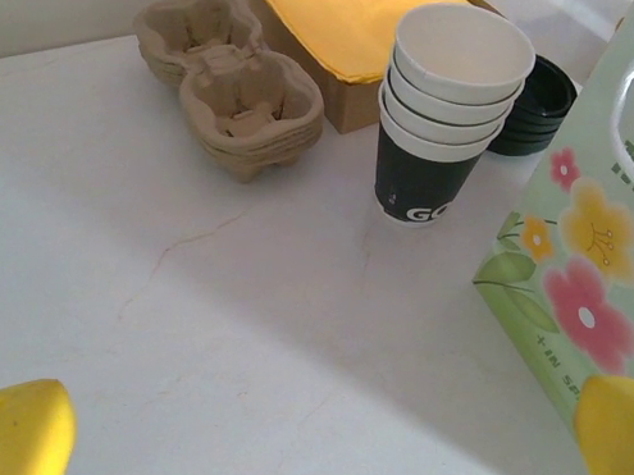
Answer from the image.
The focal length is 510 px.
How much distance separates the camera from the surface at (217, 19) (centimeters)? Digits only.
48.8

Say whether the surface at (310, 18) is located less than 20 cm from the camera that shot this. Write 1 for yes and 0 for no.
0

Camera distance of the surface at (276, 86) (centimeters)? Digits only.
43.4

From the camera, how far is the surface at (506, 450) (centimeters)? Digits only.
32.6

